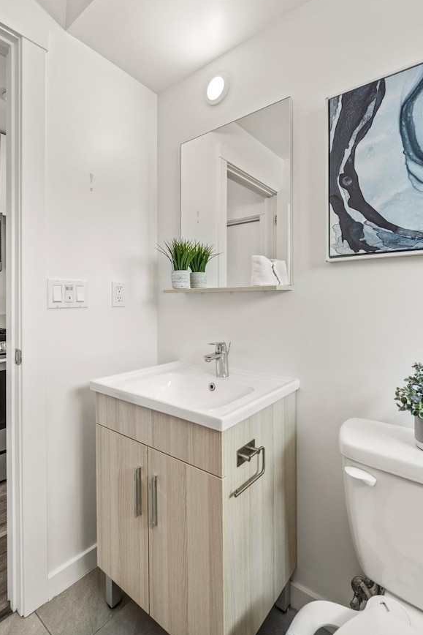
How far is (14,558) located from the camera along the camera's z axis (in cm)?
126

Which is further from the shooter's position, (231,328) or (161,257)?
(161,257)

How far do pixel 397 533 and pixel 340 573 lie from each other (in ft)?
1.65

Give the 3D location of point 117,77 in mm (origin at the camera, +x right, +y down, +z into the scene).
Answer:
(-450, -1157, 1529)

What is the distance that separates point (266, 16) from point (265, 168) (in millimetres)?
583

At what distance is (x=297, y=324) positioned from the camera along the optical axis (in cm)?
126

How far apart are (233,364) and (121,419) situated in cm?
52

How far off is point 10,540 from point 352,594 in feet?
4.10

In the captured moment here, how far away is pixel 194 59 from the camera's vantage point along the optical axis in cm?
147

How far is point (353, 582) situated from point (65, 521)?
1.10 meters

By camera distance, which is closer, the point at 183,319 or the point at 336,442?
the point at 336,442

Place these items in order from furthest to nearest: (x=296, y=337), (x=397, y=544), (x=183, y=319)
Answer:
(x=183, y=319) → (x=296, y=337) → (x=397, y=544)

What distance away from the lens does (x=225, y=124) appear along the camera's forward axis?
4.72 ft

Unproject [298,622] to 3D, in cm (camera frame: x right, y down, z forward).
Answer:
(21, 74, 83)

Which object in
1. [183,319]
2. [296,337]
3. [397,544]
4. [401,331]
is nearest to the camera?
[397,544]

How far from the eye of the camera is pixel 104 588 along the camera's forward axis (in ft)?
4.60

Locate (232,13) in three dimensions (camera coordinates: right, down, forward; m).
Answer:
(0.08, -1.18, 1.23)

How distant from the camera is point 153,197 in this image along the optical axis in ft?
5.69

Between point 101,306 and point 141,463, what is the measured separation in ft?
2.37

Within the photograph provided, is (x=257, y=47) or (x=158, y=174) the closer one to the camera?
(x=257, y=47)

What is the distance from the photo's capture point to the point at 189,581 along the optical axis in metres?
1.00

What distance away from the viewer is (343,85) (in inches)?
43.9

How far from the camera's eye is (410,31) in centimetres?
98
